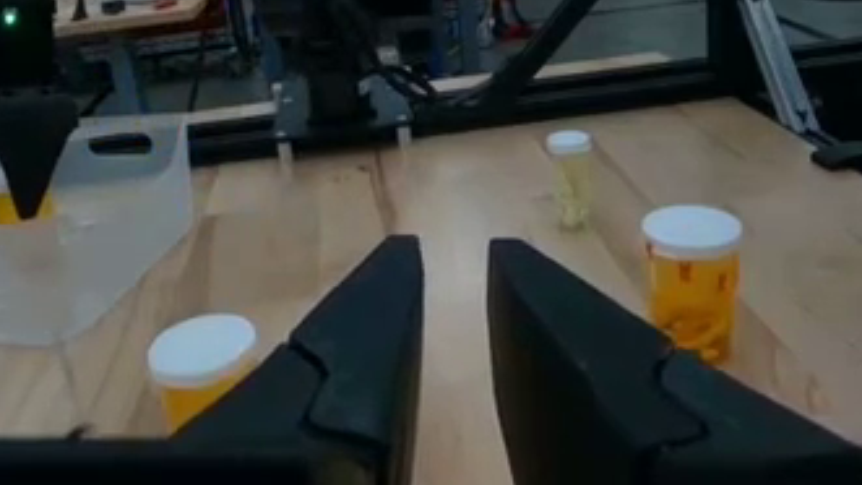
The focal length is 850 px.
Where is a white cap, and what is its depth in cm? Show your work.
Position in the image: (196, 353)
Opposite edges: (149, 368), (253, 334)
Size in pixels = √((253 − 149)² + (368 − 334)²) = 109 px
Physical size ≈ 4.4 cm
Distance = focal length × physical size / size in pixels = 850 × 4.4 / 109 = 34.3 cm
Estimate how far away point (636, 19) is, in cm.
366.8
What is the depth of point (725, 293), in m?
0.397
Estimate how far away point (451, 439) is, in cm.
37.7
